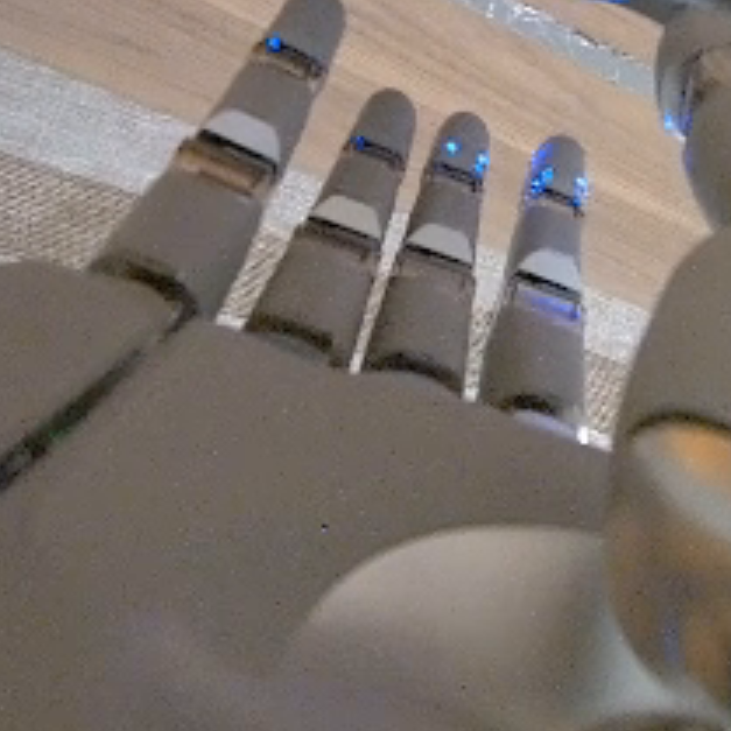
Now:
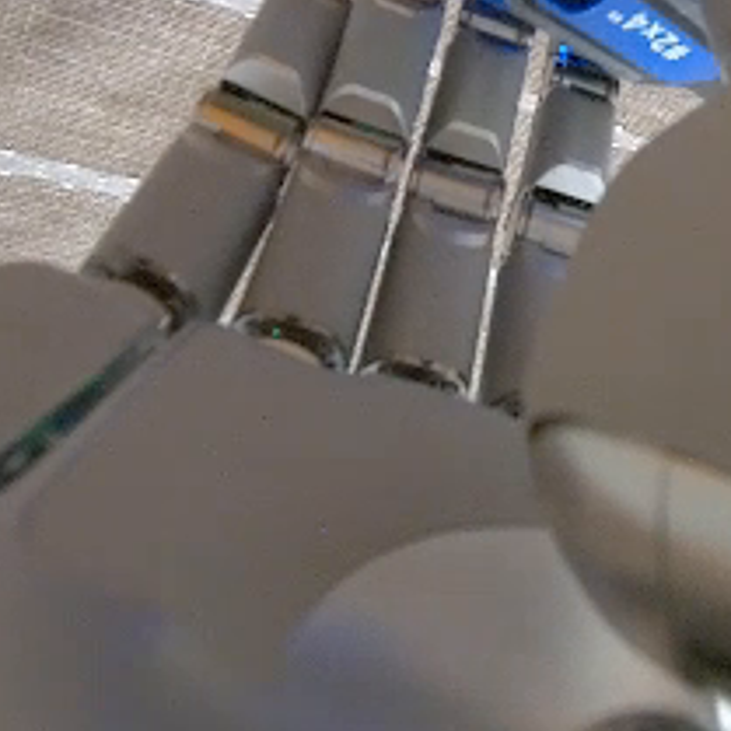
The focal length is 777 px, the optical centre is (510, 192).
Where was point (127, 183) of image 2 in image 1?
out of view
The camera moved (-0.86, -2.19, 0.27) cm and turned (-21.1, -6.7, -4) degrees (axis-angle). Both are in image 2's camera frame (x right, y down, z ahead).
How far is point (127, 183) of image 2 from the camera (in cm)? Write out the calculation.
In image 1: out of view, so can't triangulate
Depth by eye ~ 42.4 cm
